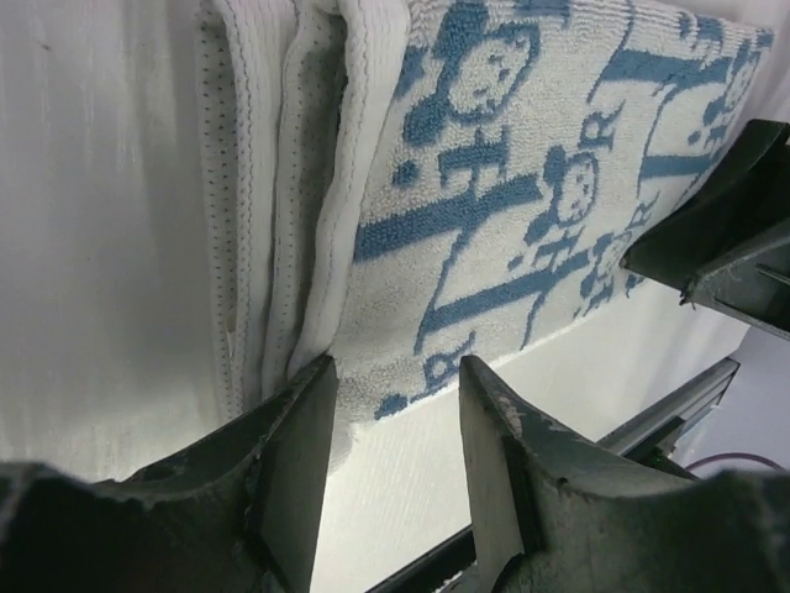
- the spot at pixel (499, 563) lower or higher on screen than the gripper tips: lower
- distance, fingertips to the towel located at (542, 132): 82 mm
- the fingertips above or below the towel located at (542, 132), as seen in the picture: below
